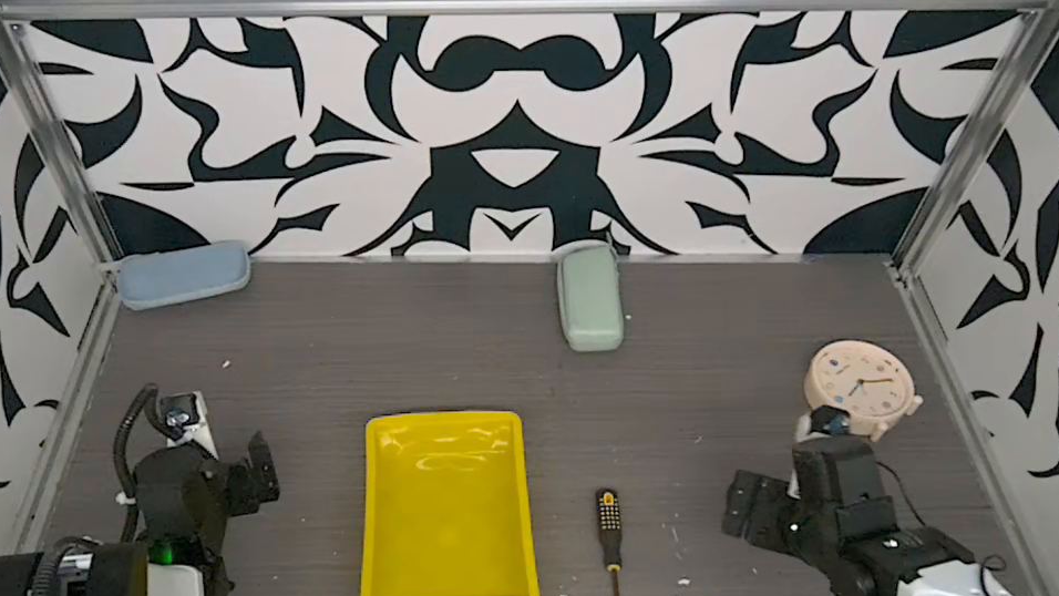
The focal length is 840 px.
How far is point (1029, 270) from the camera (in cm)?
101.6
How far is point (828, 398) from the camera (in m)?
1.040
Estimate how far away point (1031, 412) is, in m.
1.017
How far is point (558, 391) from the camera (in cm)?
109.3
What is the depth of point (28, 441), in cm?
108.4
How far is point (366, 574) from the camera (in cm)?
85.5
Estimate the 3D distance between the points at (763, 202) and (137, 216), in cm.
90.1
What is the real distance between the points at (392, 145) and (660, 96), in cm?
35.8
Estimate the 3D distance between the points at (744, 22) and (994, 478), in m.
0.648
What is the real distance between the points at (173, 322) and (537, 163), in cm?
56.4
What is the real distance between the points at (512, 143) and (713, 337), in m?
0.374
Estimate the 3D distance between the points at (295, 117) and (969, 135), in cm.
88.4
